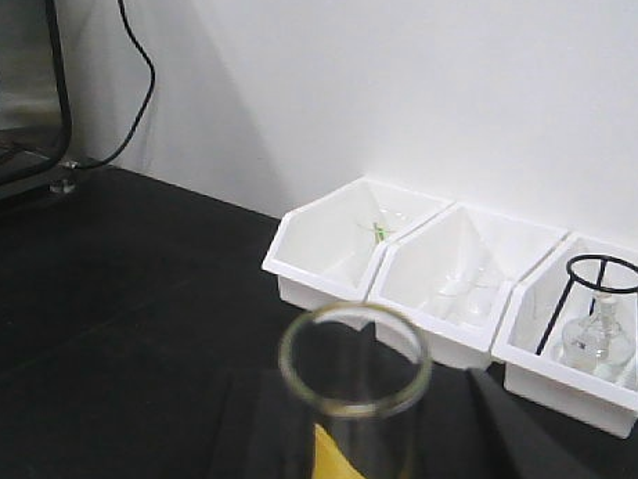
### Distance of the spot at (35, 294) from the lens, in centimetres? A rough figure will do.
92 cm or so.

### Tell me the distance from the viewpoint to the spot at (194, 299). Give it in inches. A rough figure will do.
That's 36 in.

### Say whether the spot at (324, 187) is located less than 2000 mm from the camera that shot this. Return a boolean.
True

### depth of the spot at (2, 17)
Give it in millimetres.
About 1073 mm from the camera.

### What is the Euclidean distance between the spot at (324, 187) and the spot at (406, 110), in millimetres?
It comes to 201 mm.

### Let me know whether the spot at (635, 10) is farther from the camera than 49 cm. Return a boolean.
True

